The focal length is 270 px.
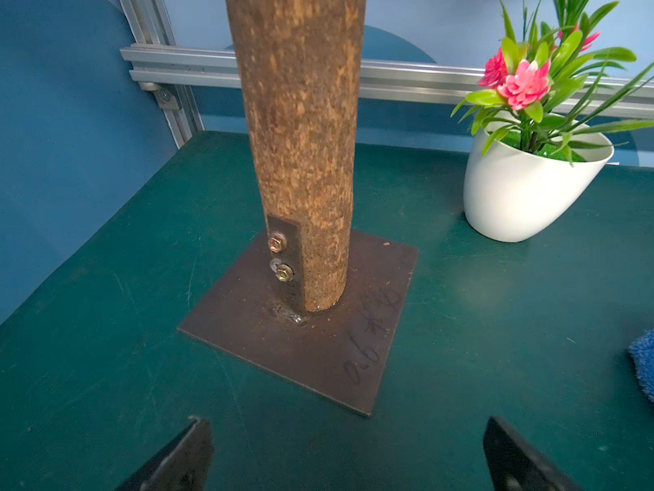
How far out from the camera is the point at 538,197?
0.657 feet

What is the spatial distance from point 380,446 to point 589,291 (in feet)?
0.659

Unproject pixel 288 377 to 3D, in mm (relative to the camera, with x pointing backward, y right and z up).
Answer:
(-169, -23, -76)

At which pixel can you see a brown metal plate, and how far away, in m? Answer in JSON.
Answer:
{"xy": [312, 323], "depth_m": 0.191}

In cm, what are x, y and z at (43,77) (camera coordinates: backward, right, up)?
(-26.7, -24.8, 13.9)

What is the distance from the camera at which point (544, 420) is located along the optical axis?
145mm

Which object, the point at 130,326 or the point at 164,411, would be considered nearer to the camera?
the point at 164,411

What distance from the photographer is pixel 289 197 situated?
0.424 ft

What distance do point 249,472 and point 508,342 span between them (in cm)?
17.4

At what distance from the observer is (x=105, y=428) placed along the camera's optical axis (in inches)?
6.23

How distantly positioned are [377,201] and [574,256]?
0.182 meters

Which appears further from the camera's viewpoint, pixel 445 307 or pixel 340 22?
pixel 445 307

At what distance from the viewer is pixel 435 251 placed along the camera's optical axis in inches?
9.20

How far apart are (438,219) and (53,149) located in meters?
0.364

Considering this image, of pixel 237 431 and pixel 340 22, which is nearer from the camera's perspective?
pixel 340 22

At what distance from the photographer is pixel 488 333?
183 mm

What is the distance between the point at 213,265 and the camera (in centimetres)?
23.5

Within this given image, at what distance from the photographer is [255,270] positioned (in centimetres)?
22.7
